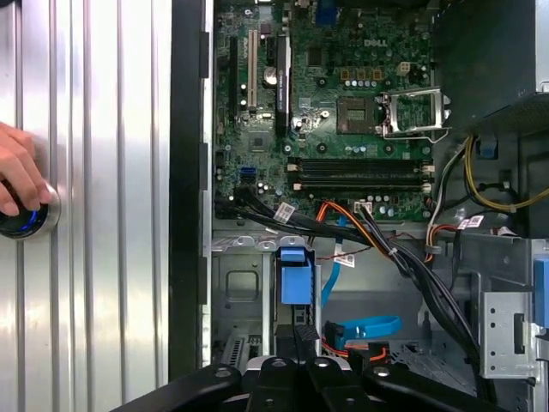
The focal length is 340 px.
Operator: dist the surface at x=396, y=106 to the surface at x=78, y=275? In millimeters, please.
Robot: About 419 millimeters
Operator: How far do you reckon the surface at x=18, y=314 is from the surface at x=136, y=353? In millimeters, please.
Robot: About 146 millimeters
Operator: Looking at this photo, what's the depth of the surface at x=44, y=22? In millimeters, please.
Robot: About 402 millimeters
